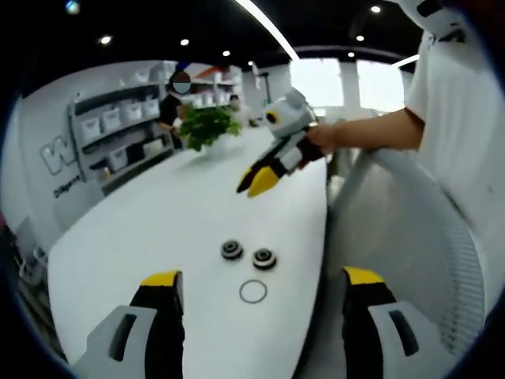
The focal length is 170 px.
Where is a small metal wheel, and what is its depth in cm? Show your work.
Position in the image: (263, 258)
Edges: (252, 259), (276, 259)
Apparent span = 276 − 252 = 24 px
True span ≈ 4.1 cm
Distance from the camera = focal length × true span ÷ apparent span = 170 × 4.1 ÷ 24 = 29.0 cm
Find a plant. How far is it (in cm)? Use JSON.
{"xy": [206, 124], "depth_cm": 79.3}
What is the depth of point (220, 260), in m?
0.30
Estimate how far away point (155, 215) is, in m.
0.48
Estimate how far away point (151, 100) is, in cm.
175.4
